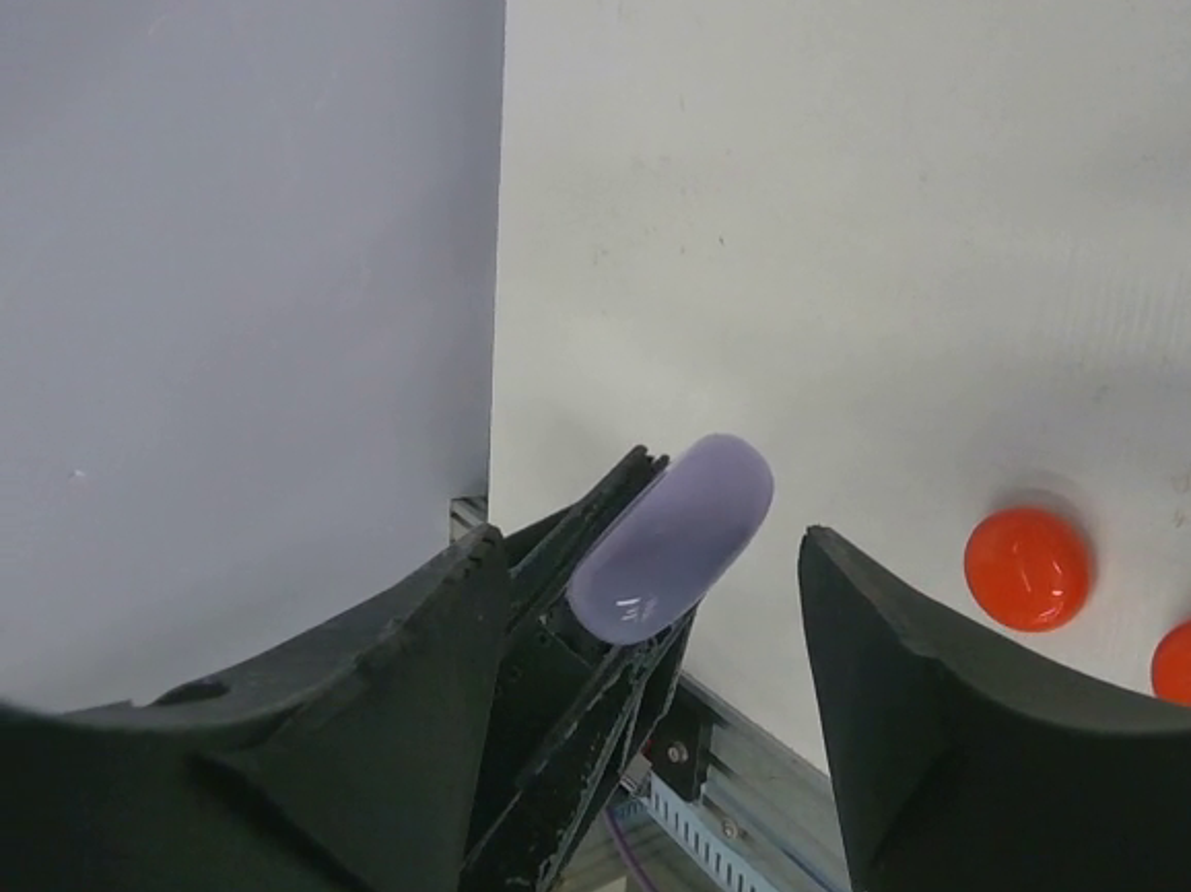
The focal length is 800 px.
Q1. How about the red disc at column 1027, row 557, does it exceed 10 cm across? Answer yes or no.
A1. No.

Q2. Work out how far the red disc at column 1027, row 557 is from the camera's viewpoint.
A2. About 30.6 cm.

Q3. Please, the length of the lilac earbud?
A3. About 5.1 cm.

